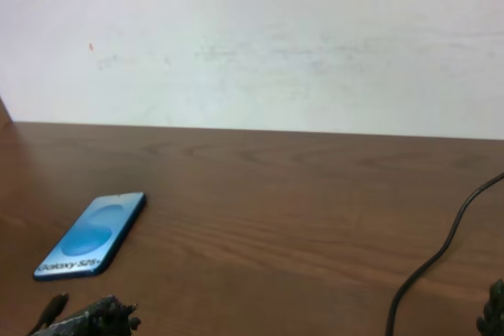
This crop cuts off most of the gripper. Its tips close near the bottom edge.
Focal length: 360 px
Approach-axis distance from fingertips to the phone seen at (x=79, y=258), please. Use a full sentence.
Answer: For the fingertips to be even with the phone seen at (x=79, y=258), the arm must advance 0.25 m.
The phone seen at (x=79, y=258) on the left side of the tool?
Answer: yep
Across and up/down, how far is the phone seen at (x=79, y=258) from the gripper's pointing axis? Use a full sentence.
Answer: Move the gripper 0.23 m to the left and 0.15 m down.
